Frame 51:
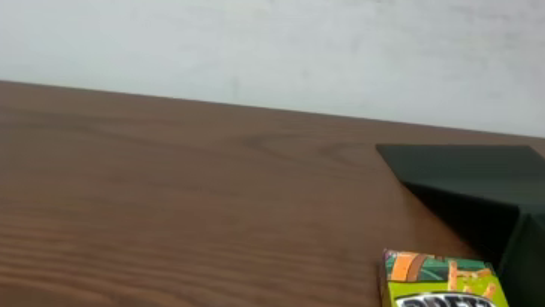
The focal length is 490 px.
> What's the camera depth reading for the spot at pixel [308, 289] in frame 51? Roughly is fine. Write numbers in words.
Thirty-five centimetres
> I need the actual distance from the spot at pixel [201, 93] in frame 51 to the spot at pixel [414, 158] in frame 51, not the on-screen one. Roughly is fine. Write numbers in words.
Twenty-eight centimetres
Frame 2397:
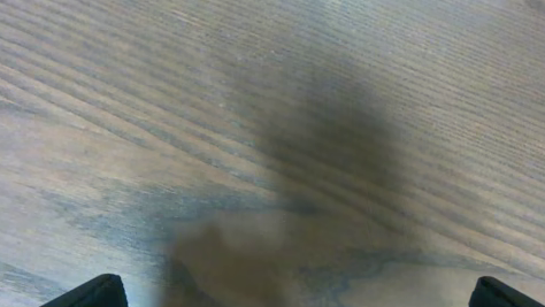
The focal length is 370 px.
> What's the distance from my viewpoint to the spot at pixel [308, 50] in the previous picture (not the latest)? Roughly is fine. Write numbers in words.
Sixty centimetres
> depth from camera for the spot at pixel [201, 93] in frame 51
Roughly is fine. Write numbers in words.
Sixty-four centimetres
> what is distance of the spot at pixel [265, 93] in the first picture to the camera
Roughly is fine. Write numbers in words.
Sixty-three centimetres
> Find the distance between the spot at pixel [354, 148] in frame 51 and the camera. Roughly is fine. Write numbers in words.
Fifty-five centimetres
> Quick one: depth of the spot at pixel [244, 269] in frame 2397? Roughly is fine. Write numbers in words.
Seventeen centimetres
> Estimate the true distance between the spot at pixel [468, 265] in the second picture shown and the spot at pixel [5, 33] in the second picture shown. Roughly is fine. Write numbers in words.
Twenty-seven centimetres
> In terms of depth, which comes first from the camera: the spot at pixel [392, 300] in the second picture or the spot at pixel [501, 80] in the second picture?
The spot at pixel [392, 300] in the second picture
